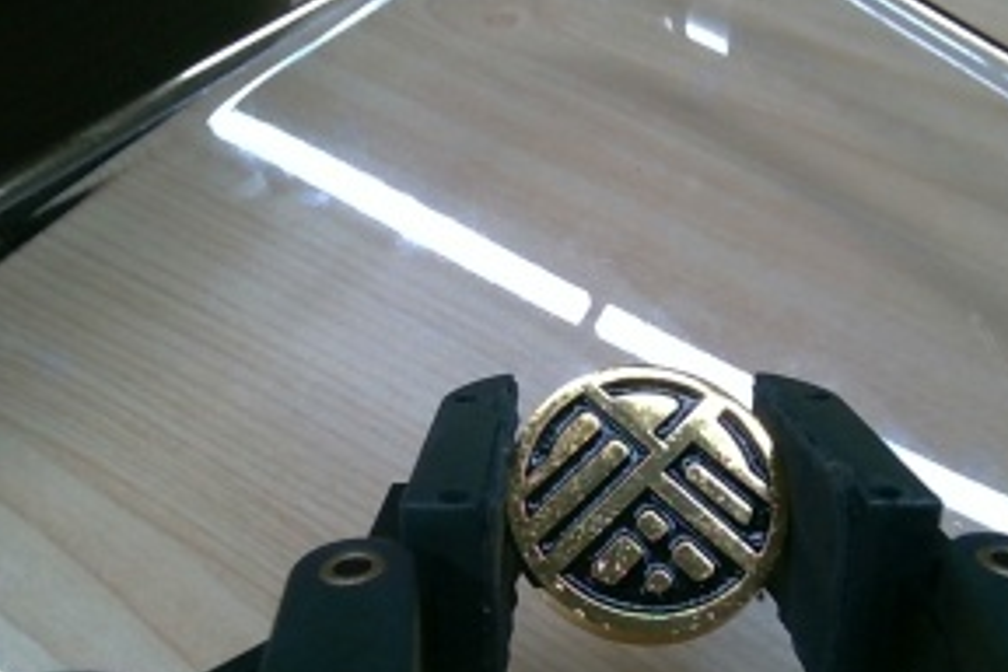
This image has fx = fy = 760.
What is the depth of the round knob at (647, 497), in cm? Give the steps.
Physical size ≈ 3.1 cm
Edge pixels: (647, 369), (647, 642)
Size in pixels = 642 − 369 = 273 px
Depth = focal length × physical size / size in pixels = 760 × 3.1 / 273 = 8.6 cm
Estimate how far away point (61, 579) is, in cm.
13.5
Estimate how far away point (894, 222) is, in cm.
18.1
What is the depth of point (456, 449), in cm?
8.3
